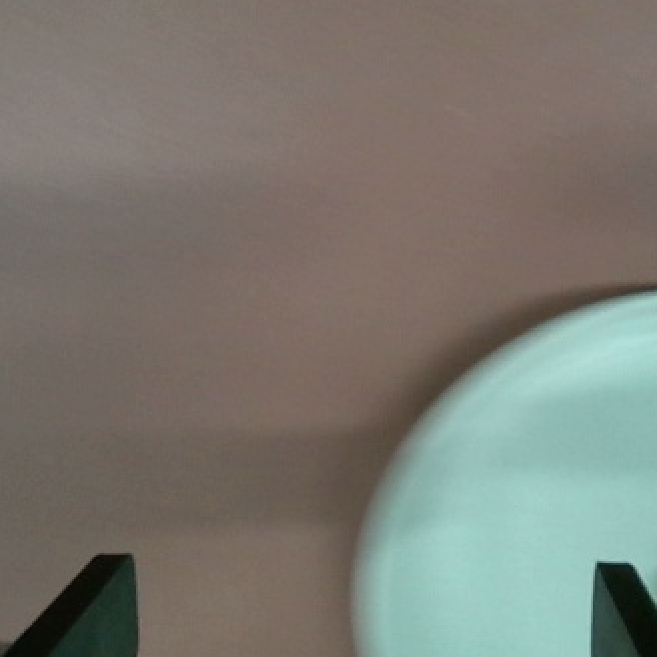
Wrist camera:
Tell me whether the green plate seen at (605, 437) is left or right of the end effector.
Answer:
Right
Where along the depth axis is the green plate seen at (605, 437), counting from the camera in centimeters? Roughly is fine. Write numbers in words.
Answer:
Twenty-three centimetres
